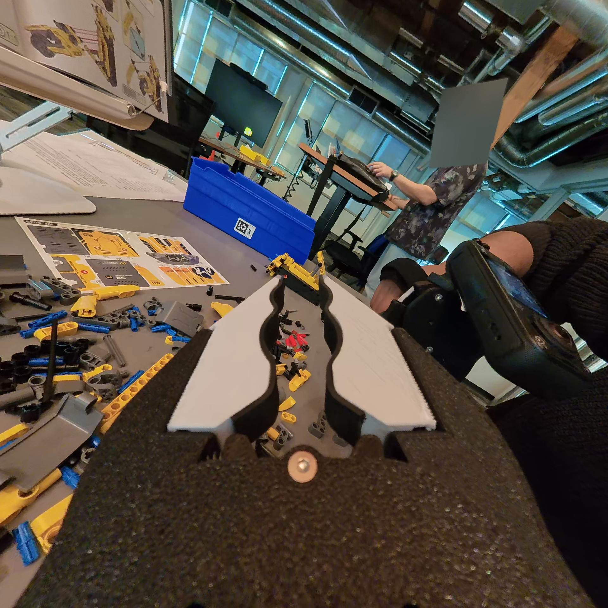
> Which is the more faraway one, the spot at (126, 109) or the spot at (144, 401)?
the spot at (126, 109)
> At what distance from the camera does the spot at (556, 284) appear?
approximately 319 mm
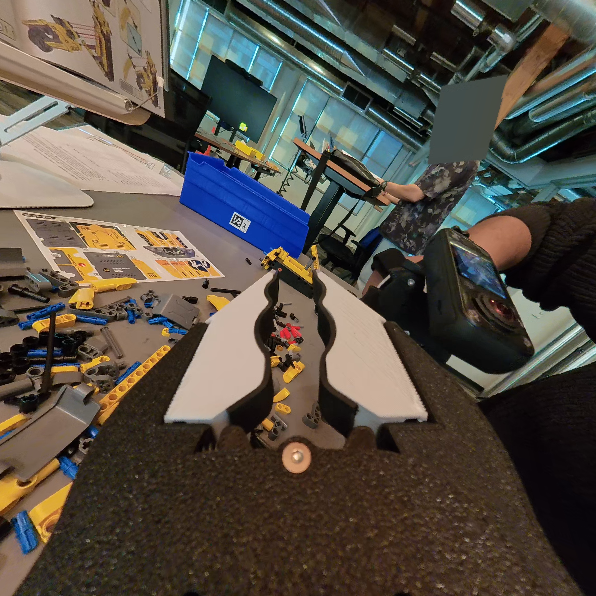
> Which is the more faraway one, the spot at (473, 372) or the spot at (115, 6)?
the spot at (473, 372)
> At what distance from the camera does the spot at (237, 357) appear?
approximately 80 mm
